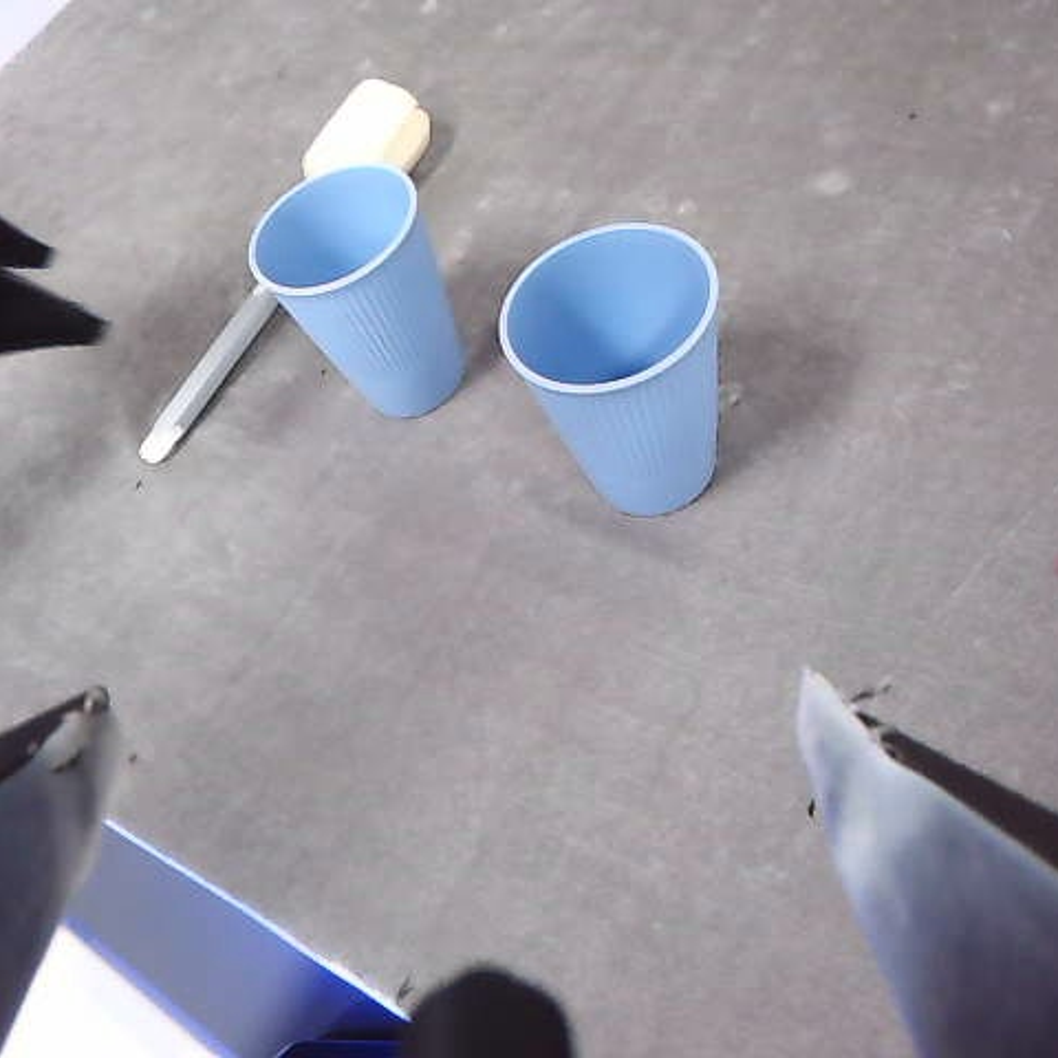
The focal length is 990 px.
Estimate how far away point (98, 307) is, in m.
0.661
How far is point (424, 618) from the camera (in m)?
0.451
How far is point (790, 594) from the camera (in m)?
0.399
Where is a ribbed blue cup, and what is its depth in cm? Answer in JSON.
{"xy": [344, 252], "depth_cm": 49.0}
